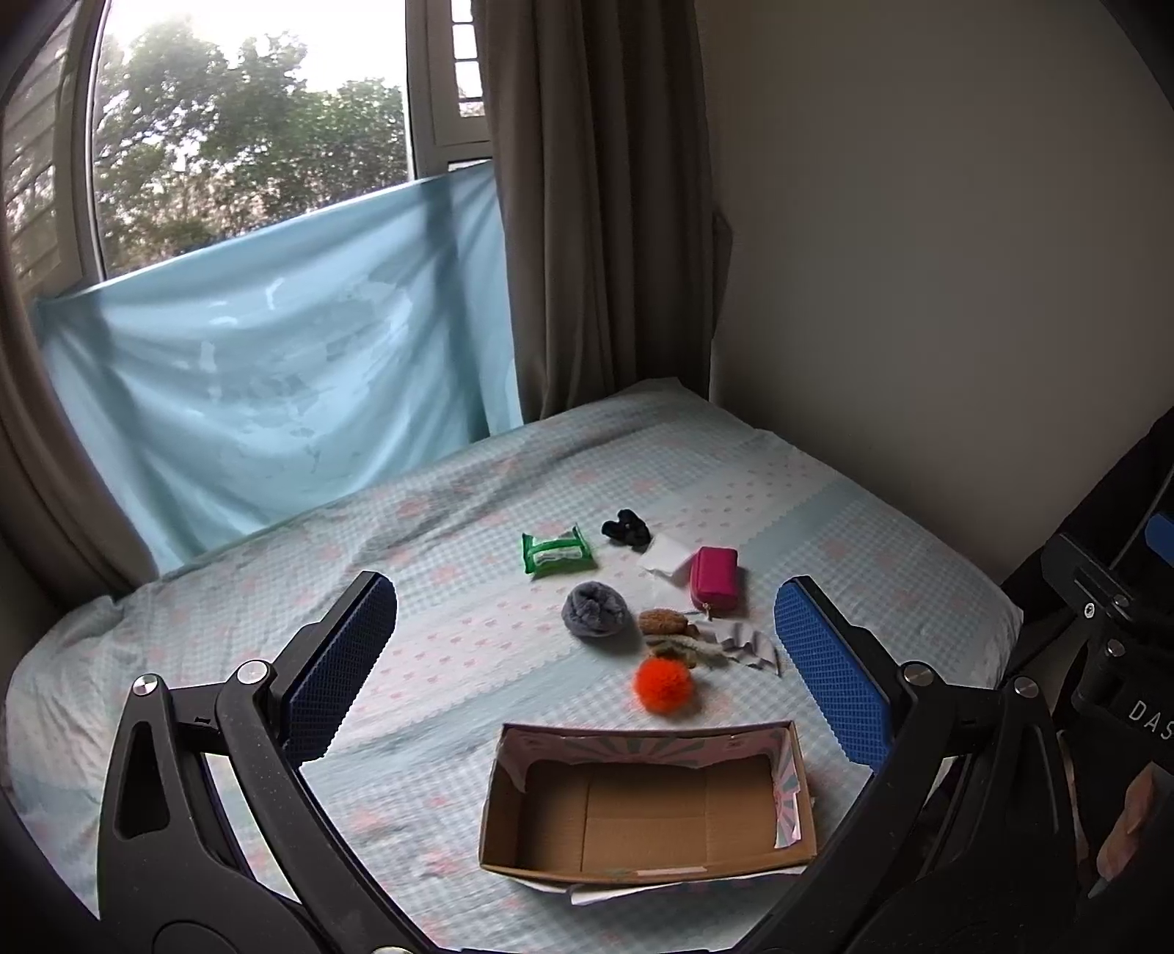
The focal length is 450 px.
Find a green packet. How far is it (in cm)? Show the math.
Position in the image: (560, 555)
Edge pixels: (522, 556), (589, 545)
Apparent size = sqrt((589 - 522)^2 + (556 - 545)^2) = 68 px
Physical size: about 10.8 cm
Depth = focal length * physical size / apparent size = 450 * 10.8 / 68 = 71.5 cm
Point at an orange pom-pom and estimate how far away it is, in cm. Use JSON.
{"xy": [662, 684], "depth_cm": 48.9}
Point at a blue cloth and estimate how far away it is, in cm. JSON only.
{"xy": [246, 382], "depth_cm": 81.7}
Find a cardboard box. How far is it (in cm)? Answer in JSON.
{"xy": [580, 806], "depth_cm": 39.4}
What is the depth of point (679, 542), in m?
0.71
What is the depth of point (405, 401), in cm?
107.7
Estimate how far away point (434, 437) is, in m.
1.16
